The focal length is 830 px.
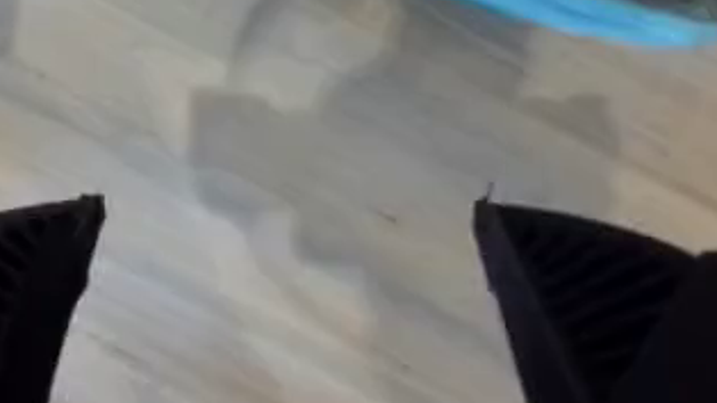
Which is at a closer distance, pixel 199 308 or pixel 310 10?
pixel 310 10

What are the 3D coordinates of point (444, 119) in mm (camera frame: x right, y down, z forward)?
(39, -39, 392)

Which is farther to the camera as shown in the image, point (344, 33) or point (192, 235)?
point (192, 235)

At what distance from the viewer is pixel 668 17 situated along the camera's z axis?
0.946 ft

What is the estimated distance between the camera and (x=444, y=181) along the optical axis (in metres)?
0.400

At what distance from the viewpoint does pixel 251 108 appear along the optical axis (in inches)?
15.40

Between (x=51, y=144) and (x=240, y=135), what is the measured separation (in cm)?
9.4

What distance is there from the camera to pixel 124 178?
401mm

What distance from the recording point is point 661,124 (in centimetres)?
39.2

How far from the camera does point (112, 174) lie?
401 mm

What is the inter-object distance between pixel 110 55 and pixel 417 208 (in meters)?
0.164

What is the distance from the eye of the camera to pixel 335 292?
1.364ft

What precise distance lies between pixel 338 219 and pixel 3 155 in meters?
0.169

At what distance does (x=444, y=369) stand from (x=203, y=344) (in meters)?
0.121

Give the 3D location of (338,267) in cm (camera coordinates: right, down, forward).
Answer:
(-1.1, 3.2, 41.2)

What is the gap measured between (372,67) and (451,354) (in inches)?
5.81

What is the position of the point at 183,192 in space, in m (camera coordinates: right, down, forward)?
(-0.086, -0.004, 0.403)

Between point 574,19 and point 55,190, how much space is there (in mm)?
255

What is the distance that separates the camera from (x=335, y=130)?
39.4cm

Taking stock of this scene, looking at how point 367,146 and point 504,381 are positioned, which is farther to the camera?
point 504,381

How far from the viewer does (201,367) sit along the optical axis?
16.84 inches
